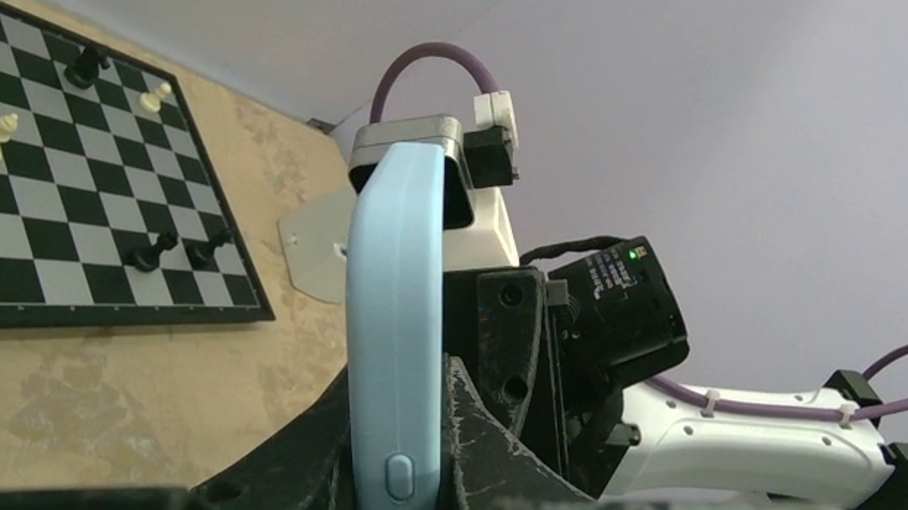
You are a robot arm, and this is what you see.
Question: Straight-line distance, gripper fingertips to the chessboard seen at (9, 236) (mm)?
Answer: approx. 403mm

